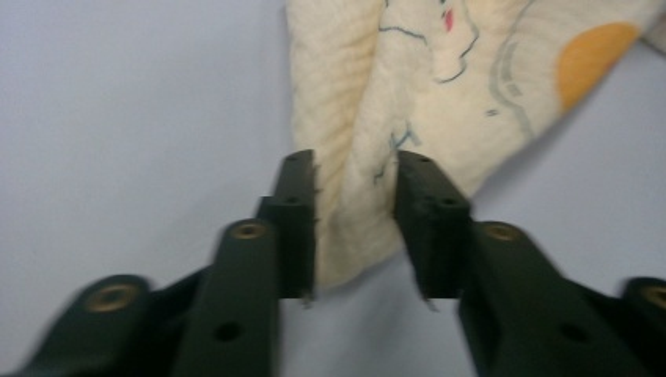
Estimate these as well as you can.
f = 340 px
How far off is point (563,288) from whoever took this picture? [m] ~0.058 m
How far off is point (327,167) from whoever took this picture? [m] ~0.118 m
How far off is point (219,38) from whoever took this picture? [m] ~0.154 m
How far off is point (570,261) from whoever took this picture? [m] ~0.132 m
